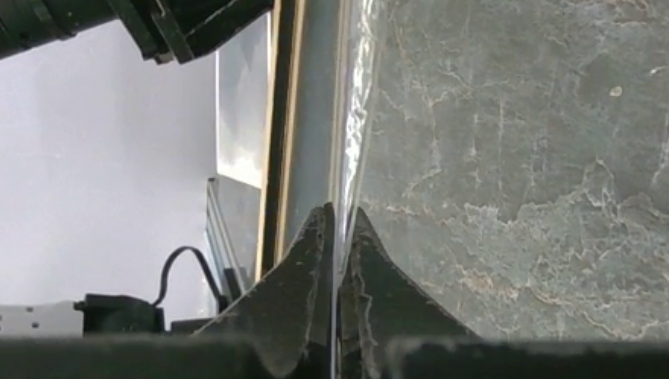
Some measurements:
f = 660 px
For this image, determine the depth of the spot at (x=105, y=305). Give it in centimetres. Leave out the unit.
60.3
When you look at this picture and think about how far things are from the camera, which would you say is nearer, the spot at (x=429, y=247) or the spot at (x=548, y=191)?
spot at (x=548, y=191)
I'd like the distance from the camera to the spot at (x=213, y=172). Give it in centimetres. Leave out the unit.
89.7
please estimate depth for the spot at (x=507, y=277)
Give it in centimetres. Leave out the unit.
19.3
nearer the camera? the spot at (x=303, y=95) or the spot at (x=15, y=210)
spot at (x=303, y=95)
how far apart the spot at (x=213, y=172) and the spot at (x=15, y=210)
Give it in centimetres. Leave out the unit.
25.2
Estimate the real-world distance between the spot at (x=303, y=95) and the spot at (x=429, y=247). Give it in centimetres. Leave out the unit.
17.1
